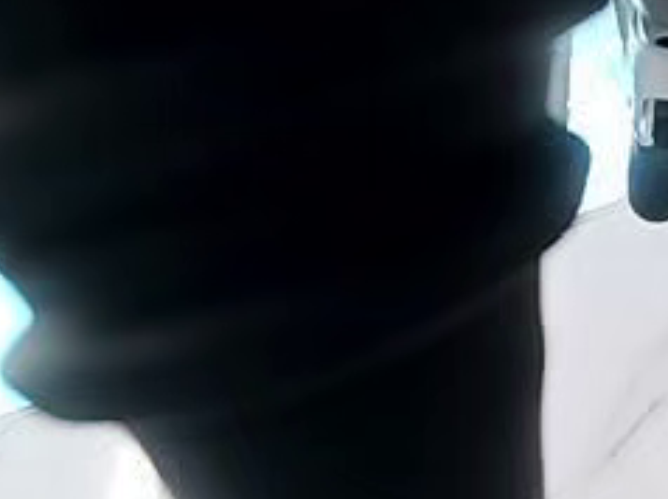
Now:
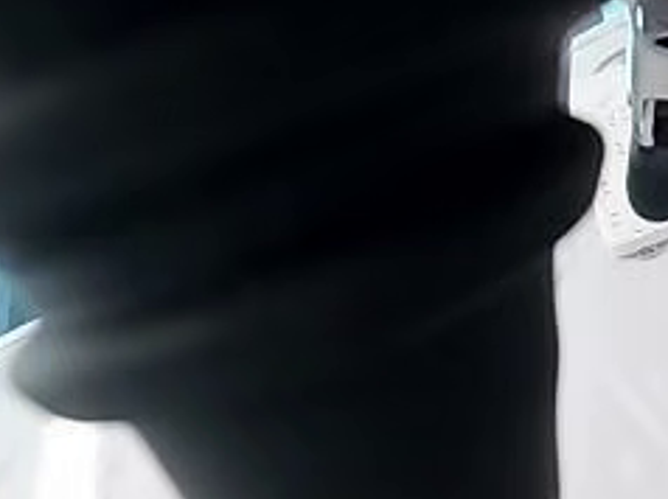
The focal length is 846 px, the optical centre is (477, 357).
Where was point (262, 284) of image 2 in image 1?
on the gripper
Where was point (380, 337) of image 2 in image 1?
on the gripper
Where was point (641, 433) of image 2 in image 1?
out of view
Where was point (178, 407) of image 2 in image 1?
on the gripper
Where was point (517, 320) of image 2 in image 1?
on the gripper
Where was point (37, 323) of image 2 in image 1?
on the gripper
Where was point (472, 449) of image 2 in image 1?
on the gripper
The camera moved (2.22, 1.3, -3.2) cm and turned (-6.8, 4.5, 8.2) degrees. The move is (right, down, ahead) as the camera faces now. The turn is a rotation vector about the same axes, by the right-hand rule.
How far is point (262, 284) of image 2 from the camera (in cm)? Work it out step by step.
Match in image 1: it moves with the camera, so can't triangulate
Estimated depth ≈ 5.2 cm
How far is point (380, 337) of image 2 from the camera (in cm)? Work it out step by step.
Match in image 1: it moves with the camera, so can't triangulate
Estimated depth ≈ 5.6 cm
